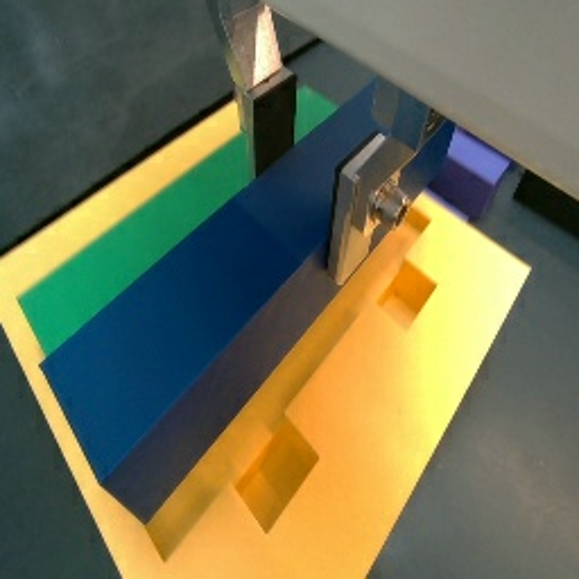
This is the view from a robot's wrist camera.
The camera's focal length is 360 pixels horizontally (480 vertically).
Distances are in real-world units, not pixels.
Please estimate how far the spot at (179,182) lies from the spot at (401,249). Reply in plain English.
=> The spot at (401,249) lies at a distance from the spot at (179,182) of about 0.14m.
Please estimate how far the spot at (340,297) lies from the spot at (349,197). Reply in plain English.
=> The spot at (349,197) lies at a distance from the spot at (340,297) of about 0.11m.
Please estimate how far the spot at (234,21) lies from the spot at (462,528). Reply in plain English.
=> The spot at (462,528) lies at a distance from the spot at (234,21) of about 0.21m.
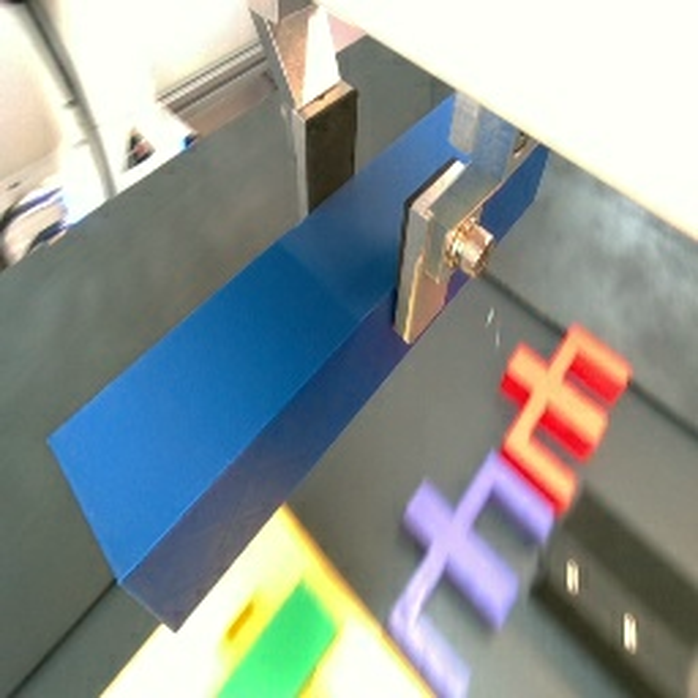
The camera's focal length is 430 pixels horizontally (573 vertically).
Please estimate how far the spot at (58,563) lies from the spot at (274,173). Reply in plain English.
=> The spot at (274,173) lies at a distance from the spot at (58,563) of about 0.33m.
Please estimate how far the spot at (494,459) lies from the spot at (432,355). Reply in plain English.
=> The spot at (432,355) lies at a distance from the spot at (494,459) of about 0.13m.
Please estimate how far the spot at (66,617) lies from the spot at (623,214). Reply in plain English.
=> The spot at (623,214) lies at a distance from the spot at (66,617) of about 0.63m.
